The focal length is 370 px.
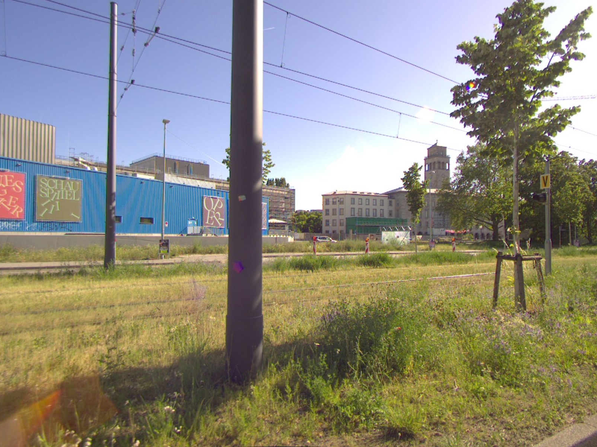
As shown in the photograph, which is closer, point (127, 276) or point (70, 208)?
point (127, 276)

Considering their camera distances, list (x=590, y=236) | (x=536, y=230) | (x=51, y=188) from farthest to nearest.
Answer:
(x=590, y=236) → (x=536, y=230) → (x=51, y=188)

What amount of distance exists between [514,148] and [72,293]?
30.2 feet

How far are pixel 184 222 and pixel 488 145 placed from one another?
47.7 meters

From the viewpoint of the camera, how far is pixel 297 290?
30.5 feet

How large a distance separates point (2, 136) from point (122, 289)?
56158 mm

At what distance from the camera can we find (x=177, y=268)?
13379 millimetres

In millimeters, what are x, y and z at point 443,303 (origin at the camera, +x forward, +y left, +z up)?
(6337, -2465, -1316)

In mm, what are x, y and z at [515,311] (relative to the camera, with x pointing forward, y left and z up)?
(6493, -3757, -1472)

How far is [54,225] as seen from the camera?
36.8 meters

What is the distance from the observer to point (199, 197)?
53.3m

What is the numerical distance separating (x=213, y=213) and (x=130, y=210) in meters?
13.8

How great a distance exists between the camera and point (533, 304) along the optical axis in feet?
21.6

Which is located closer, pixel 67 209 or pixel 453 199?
pixel 67 209

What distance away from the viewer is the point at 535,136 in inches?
243

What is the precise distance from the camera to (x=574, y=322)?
5.56 metres

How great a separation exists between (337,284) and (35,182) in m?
37.1

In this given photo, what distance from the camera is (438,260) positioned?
761 inches

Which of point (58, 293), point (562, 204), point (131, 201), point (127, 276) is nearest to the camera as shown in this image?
point (58, 293)

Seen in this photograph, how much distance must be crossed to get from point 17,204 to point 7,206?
855 mm

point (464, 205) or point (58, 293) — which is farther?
point (464, 205)

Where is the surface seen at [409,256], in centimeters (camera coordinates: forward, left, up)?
(2071, -620, -179)

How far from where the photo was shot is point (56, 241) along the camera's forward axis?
24.3m
